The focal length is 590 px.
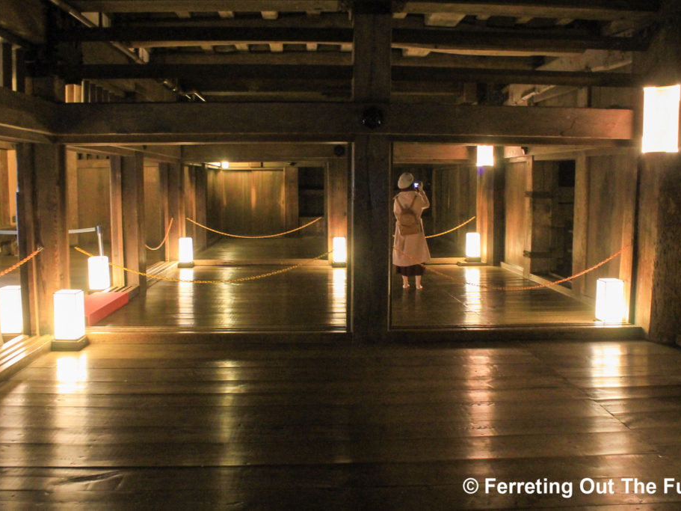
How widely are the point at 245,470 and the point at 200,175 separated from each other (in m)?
10.9

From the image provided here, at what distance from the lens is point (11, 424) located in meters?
4.08

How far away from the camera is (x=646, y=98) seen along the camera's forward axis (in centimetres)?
586

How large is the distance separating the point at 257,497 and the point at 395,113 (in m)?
4.05

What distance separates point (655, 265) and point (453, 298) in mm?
2676

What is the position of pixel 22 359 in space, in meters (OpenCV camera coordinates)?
(-2.89, 0.94, 5.32)

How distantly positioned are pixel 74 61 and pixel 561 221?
8.00 m

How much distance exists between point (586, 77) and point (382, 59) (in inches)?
84.8

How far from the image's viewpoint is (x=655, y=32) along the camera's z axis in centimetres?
606

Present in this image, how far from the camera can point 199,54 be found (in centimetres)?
869

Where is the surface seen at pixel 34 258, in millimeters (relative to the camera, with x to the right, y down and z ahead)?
(-3090, 30, 5904)

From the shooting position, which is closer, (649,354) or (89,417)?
(89,417)

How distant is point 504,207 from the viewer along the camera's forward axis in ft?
37.5

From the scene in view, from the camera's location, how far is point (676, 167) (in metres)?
6.03

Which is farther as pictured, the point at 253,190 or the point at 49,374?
the point at 253,190

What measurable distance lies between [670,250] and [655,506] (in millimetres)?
3756

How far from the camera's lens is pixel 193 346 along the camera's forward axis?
6.07 metres

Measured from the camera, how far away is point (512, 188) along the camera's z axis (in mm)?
10935

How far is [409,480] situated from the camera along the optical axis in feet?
10.9

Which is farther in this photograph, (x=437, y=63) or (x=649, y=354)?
(x=437, y=63)

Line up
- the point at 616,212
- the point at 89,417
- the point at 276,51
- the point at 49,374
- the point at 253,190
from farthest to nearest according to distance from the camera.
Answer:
the point at 253,190 → the point at 276,51 → the point at 616,212 → the point at 49,374 → the point at 89,417

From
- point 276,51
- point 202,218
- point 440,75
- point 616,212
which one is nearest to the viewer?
point 440,75

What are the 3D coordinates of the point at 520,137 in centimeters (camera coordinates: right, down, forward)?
(188, -124, 621)
